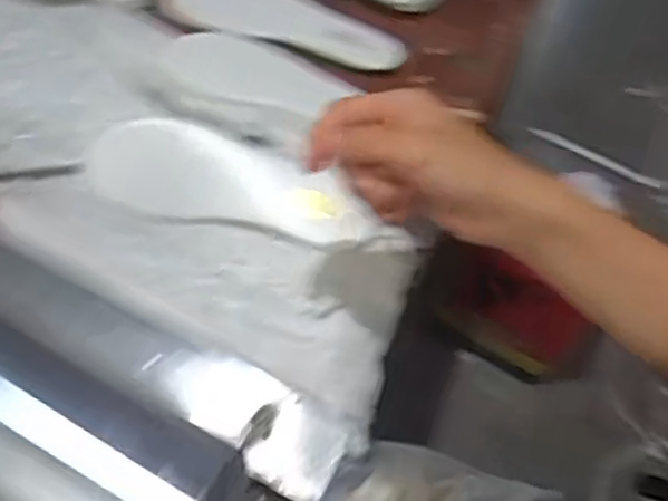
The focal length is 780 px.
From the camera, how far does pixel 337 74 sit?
0.716m

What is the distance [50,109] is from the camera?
66.6 cm

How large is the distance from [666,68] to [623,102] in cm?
23.6

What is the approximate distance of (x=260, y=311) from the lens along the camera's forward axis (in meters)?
0.571

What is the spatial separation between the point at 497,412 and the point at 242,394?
48.78 inches

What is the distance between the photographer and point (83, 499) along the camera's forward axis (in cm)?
18.7

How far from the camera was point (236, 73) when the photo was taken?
2.281 feet

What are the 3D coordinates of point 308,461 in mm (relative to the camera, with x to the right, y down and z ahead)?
(-9, 70, 266)

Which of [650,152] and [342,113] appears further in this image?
[650,152]

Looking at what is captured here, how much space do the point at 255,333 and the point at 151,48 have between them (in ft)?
1.023

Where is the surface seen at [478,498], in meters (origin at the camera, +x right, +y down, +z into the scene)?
(0.109, 0.188, 0.625)

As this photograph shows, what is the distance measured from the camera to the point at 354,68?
28.45 inches

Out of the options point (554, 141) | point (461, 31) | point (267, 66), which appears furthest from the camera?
point (554, 141)

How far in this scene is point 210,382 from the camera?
274 mm

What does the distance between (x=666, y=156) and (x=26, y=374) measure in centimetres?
217.1

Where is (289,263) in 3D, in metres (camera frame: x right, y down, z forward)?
(-0.035, 0.010, 0.594)

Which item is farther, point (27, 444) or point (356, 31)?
point (356, 31)

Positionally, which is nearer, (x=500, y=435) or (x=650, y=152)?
(x=500, y=435)

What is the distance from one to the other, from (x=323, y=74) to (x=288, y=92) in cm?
4.7

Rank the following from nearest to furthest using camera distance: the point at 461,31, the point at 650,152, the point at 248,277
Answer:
the point at 248,277
the point at 461,31
the point at 650,152

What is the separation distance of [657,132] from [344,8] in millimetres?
1552

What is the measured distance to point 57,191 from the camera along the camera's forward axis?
59.4 cm

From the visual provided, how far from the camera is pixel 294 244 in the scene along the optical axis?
603mm
